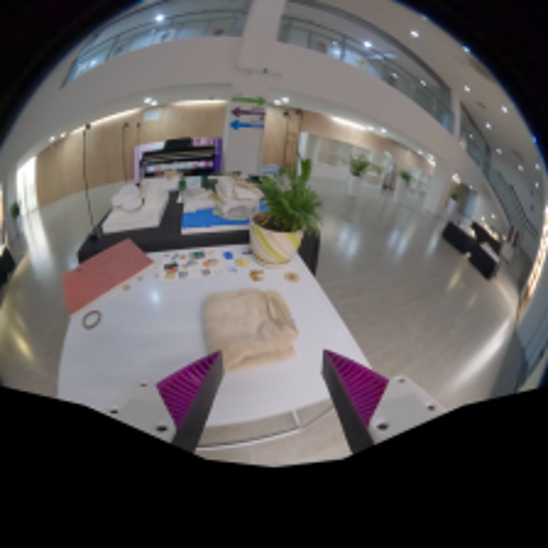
Say which is more distant from the camera: the yellow pot at pixel column 282, row 226 or pixel column 106, row 184.
=> Pixel column 106, row 184
Could you tell me how far apart the keyboard at pixel column 177, row 157 and the beige towel at pixel column 248, row 329 really are?
=> Approx. 3686 millimeters
Pixel column 382, row 260 or the keyboard at pixel column 177, row 157: which one is nearer the camera?
=> Pixel column 382, row 260
Distance of the beige towel at pixel column 248, row 329 from the lens?
=> Approx. 473 millimeters
Am I right that the red flat sheet at pixel column 103, row 280 is closer to the camera than the dark table at pixel column 152, row 240, or not? Answer yes or no.
=> Yes
